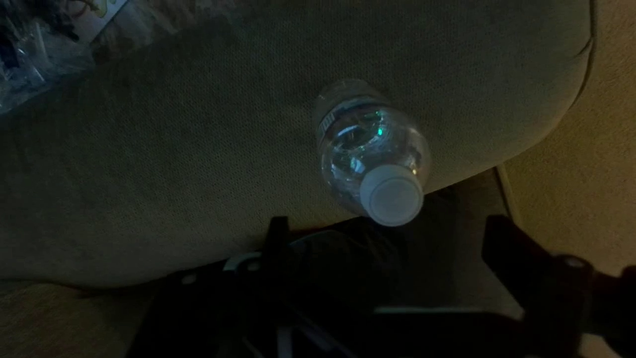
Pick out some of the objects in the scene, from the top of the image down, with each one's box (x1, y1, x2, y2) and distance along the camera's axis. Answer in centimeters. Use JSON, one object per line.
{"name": "clear plastic bag", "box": [0, 0, 94, 114], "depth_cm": 41.0}
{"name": "beige couch", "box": [0, 0, 593, 286], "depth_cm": 36.9}
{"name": "clear plastic bottle", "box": [314, 80, 431, 226], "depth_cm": 17.9}

